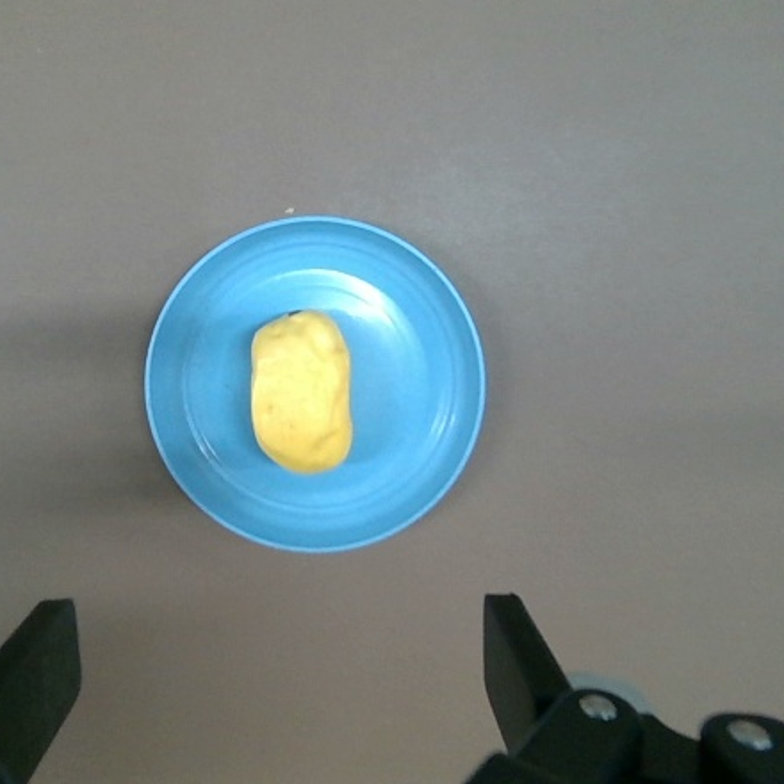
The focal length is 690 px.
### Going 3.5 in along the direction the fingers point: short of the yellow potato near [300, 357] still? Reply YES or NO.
YES

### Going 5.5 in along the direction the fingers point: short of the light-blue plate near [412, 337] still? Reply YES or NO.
YES

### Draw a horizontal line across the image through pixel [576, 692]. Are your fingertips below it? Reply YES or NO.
NO

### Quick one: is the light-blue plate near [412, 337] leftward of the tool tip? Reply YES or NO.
NO

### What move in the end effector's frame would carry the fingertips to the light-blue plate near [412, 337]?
right: 2.5 in; up: 1.7 in; forward: 9.8 in

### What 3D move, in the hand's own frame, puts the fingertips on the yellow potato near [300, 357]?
left: 0.1 in; up: 1.5 in; forward: 8.1 in

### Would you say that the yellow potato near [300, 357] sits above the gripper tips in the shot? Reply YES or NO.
YES

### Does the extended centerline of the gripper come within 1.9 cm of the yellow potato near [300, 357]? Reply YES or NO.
NO

